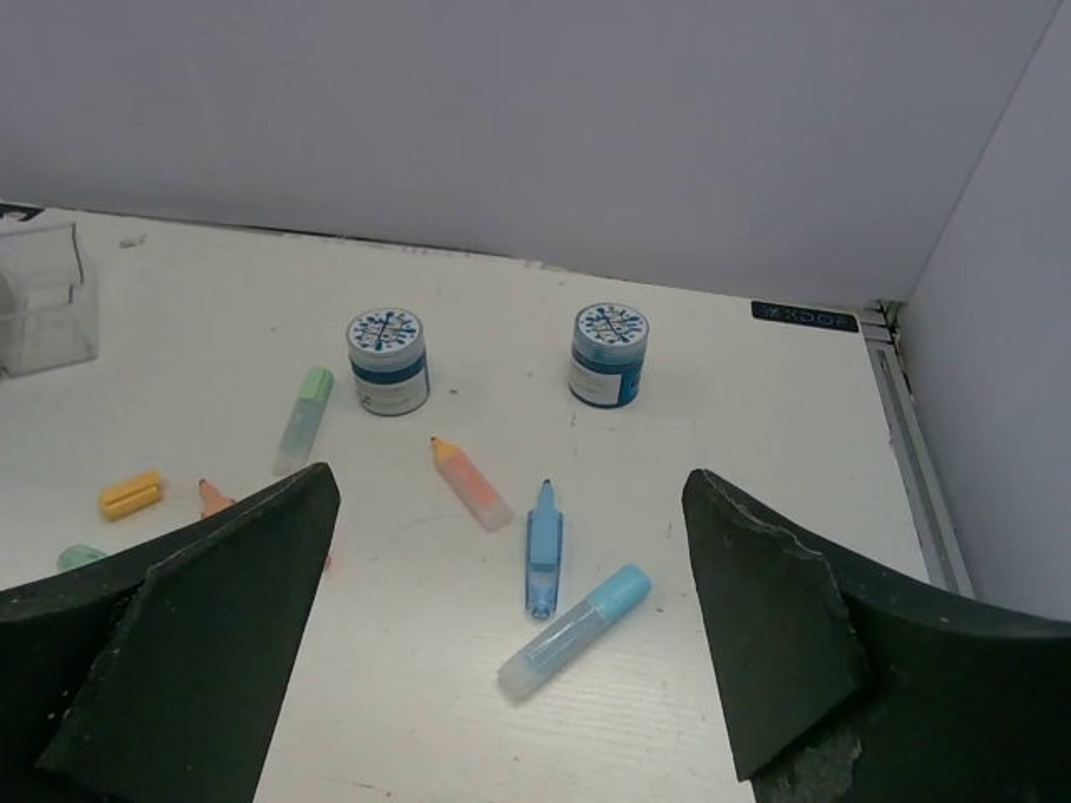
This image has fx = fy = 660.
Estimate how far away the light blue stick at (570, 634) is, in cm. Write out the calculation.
Physical size ~ 11.9 cm
Edge pixels: (504, 691), (643, 573)
Size in pixels = sqrt((643 - 504)**2 + (691 - 573)**2) = 182 px
Distance = focal length * physical size / size in pixels = 660 * 11.9 / 182 = 43.2 cm
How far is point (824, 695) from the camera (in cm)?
8.0
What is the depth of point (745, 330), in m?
0.674
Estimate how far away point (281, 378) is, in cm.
59.9
